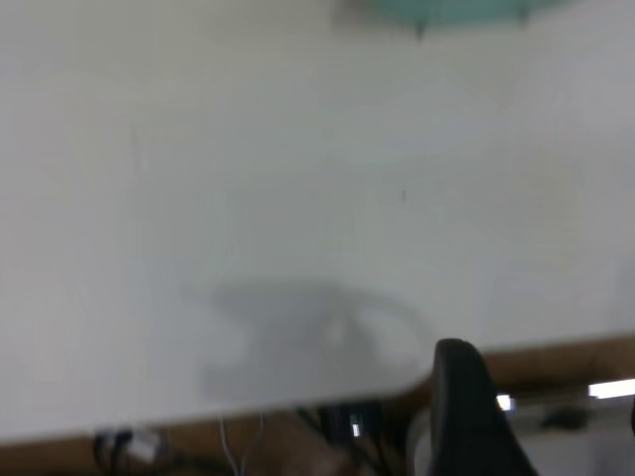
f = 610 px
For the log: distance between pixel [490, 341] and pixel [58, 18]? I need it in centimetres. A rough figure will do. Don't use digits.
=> Forty-three centimetres.
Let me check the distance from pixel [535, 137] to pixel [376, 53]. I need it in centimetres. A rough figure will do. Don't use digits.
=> Fourteen centimetres.
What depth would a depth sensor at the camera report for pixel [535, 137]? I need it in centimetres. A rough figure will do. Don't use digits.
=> Forty-nine centimetres.
